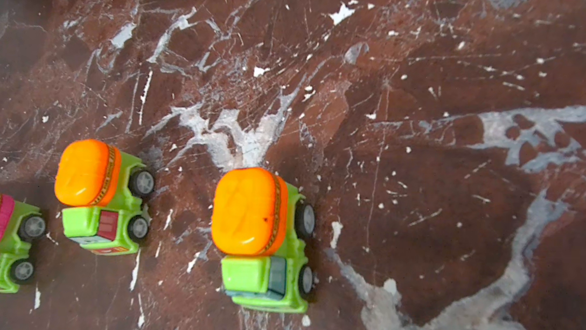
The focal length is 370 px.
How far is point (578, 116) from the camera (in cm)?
12.9
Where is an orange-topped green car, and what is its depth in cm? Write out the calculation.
Location: (103, 180)
Opposite edges: (96, 253), (110, 145)
Span in pixels = √((110 − 96)² + (253 − 145)²) = 109 px
Actual span ≈ 5.0 cm
Distance = focal length × actual span / span in pixels = 370 × 5.0 / 109 = 17.0 cm
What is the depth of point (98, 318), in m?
0.188
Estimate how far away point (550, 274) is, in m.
0.120
